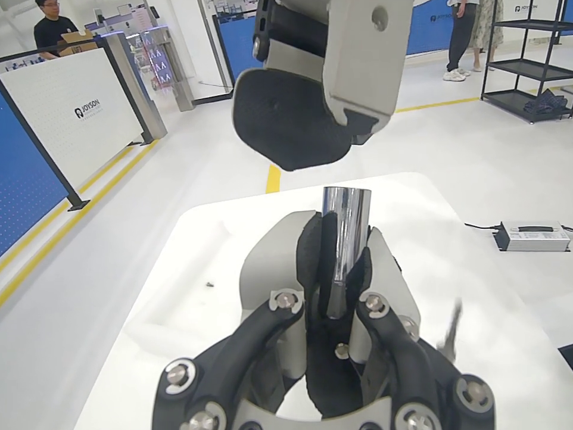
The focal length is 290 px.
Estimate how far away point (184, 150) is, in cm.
307.5
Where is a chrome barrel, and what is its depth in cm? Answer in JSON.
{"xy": [345, 238], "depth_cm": 10.1}
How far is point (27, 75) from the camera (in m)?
1.97
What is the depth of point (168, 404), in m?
0.07
